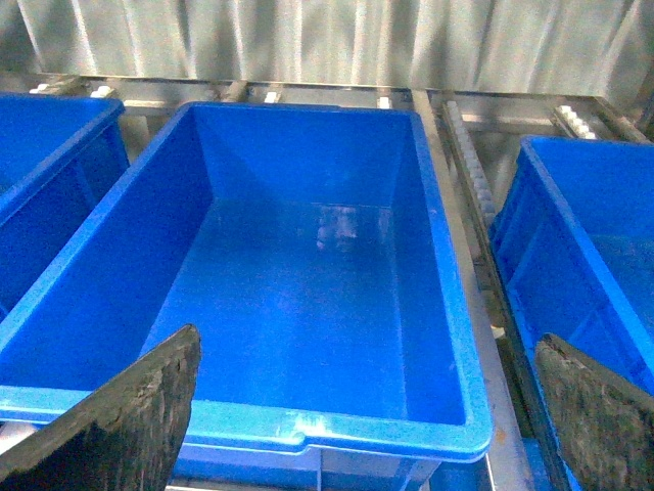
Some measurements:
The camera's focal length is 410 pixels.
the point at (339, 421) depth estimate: 23.7 centimetres.
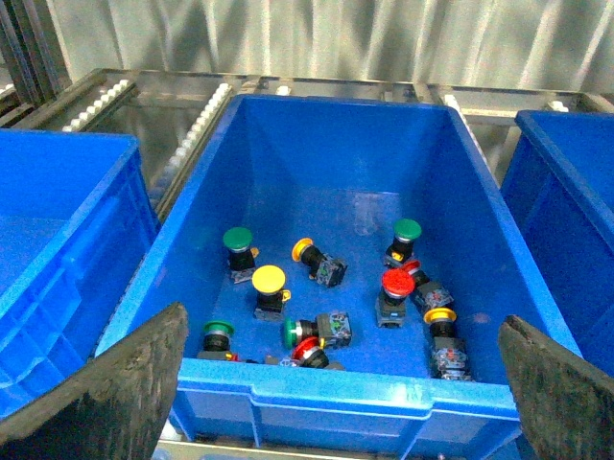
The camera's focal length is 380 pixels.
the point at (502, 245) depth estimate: 37.9 centimetres.
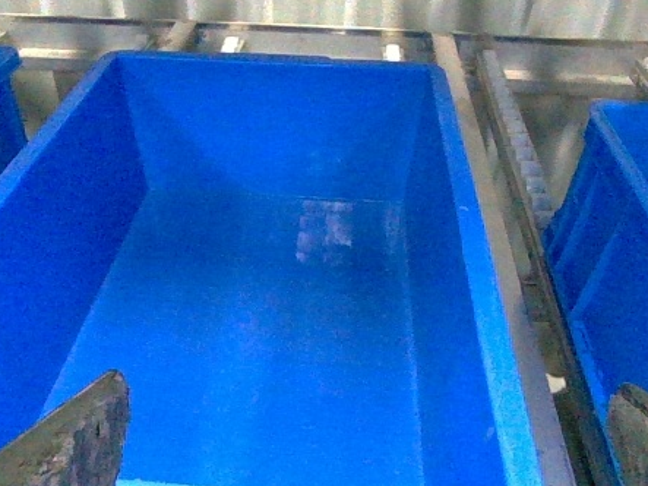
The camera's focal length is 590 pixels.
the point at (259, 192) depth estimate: 72.1 centimetres.
